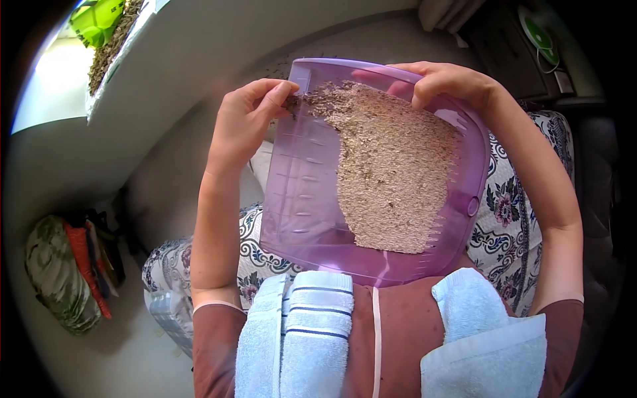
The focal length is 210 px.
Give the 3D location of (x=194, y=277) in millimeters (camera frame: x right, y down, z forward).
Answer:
(-175, 99, 251)

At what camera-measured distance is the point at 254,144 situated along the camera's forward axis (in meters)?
0.191

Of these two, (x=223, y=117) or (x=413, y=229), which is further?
(x=413, y=229)

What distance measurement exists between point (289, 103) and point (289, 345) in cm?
25.2

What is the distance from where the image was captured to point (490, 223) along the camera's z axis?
15.30 inches

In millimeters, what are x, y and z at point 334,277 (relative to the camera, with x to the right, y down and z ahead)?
(21, 66, 193)

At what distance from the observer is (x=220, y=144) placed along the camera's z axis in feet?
0.578

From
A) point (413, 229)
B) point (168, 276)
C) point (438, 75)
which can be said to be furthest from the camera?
point (168, 276)

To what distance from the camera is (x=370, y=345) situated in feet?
0.480

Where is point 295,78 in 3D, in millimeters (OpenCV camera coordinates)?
(-23, -168, 220)

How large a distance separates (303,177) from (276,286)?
140 mm

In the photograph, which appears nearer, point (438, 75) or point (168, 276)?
point (438, 75)

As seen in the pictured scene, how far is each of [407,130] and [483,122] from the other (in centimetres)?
10.1

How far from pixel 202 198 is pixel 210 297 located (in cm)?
14.6

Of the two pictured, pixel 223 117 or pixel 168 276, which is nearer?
pixel 223 117

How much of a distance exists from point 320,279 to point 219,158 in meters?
0.155

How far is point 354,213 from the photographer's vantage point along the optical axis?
26.7 centimetres

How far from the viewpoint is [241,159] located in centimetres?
19.3

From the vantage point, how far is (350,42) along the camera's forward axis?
700 millimetres

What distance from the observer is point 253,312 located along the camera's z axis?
8.15 inches

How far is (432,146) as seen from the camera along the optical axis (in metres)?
0.210

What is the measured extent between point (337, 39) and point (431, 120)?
2.797 feet

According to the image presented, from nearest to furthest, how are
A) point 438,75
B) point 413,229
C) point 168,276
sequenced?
point 438,75
point 413,229
point 168,276
